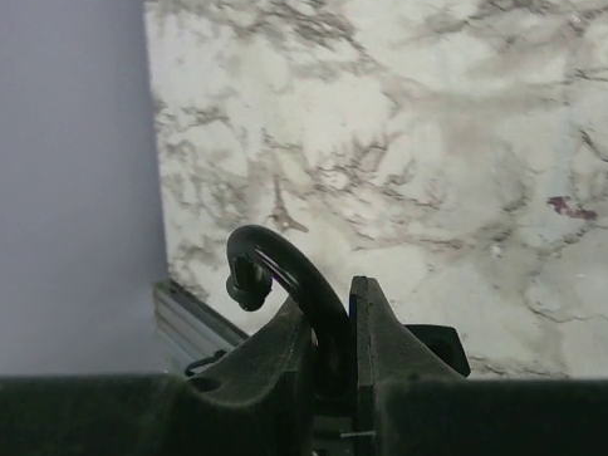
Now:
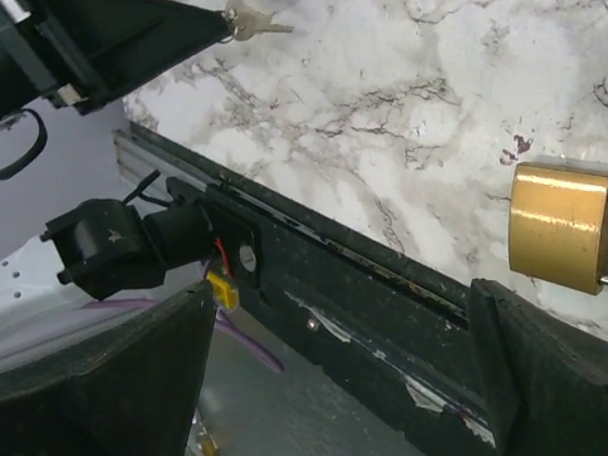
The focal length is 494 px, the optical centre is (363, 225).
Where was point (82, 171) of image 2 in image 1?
[120, 326]
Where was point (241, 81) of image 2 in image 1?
hidden
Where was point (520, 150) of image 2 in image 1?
out of view
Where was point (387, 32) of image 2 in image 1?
[498, 310]
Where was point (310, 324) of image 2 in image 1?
out of view
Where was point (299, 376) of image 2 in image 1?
out of view
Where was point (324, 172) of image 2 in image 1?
hidden
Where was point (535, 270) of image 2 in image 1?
out of view
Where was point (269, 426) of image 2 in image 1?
out of view
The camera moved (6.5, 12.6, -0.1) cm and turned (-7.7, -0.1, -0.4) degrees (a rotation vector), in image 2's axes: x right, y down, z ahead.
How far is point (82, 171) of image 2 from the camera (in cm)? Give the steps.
In image 1: (120, 326)
Lens distortion: small
Corrected for the turn = (120, 326) rotated by (7.7, 0.1, 0.4) degrees = (125, 257)
Disparity in y = 257 − 171 = 86 px
Pixels from centre = 257 − 225 = 32 px
Depth = (focal length × move down − pixels from centre × move ahead) ÷ disparity = (494 × 12.6 − 32 × (-0.1)) ÷ 86 = (6224.4 − (-3.2)) ÷ 86 = 6227.6 ÷ 86 = 72.4 cm
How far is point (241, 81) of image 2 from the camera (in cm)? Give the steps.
In image 1: hidden, so can't triangulate
Depth by eye ≈ 42.3 cm
